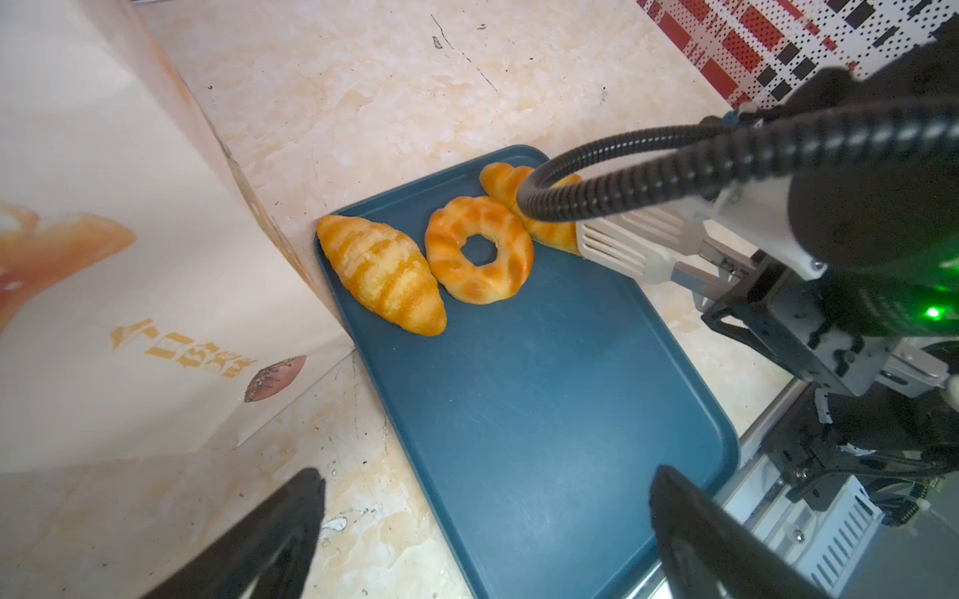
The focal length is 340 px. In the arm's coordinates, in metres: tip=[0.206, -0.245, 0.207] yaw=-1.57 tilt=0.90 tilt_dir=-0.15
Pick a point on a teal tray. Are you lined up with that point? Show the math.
Teal tray: at (545, 415)
Going straight down, the gripper lands at: (440, 468)
Gap right in the image ≈ 0.090 m
Gap up in the image ≈ 0.039 m
Image right, in the arm's axes = (cos(yaw), sin(yaw)) = (cos(-1.57), sin(-1.57)) = (0.001, -1.000)
Image up, in the arm's axes = (-sin(yaw), cos(yaw)) = (1.000, 0.001)
Move = gap right × image right + gap up × image up = 0.090 × (0.001, -1.000) + 0.039 × (1.000, 0.001) = (0.039, -0.090) m
New position = tip + move = (0.206, -0.245) + (0.039, -0.090) = (0.245, -0.335) m
Length of the move = √(0.039² + (-0.090)²) = 0.098 m
Lined up (within 0.02 m)? 0.098 ≥ 0.02, so no
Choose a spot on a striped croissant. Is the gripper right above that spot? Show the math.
Striped croissant: at (381, 272)
Going straight down, the gripper lands at: (440, 468)
Gap right in the image ≈ -0.056 m
Gap up in the image ≈ 0.132 m
Image right, in the arm's axes = (cos(yaw), sin(yaw)) = (cos(-1.57), sin(-1.57)) = (0.001, -1.000)
Image up, in the arm's axes = (-sin(yaw), cos(yaw)) = (1.000, 0.001)
Move = gap right × image right + gap up × image up = -0.056 × (0.001, -1.000) + 0.132 × (1.000, 0.001) = (0.132, 0.056) m
New position = tip + move = (0.206, -0.245) + (0.132, 0.056) = (0.338, -0.189) m
Length of the move = √(0.132² + 0.056²) = 0.143 m
Lined up (within 0.02 m)? 0.143 ≥ 0.02, so no
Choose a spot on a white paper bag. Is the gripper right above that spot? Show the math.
White paper bag: at (130, 260)
Going straight down, the gripper lands at: (440, 468)
Gap right in the image ≈ -0.104 m
Gap up in the image ≈ 0.057 m
Image right, in the arm's axes = (cos(yaw), sin(yaw)) = (cos(-1.57), sin(-1.57)) = (0.001, -1.000)
Image up, in the arm's axes = (-sin(yaw), cos(yaw)) = (1.000, 0.001)
Move = gap right × image right + gap up × image up = -0.104 × (0.001, -1.000) + 0.057 × (1.000, 0.001) = (0.057, 0.104) m
New position = tip + move = (0.206, -0.245) + (0.057, 0.104) = (0.263, -0.141) m
Length of the move = √(0.057² + 0.104²) = 0.119 m
Lined up (within 0.02 m)? 0.119 ≥ 0.02, so no
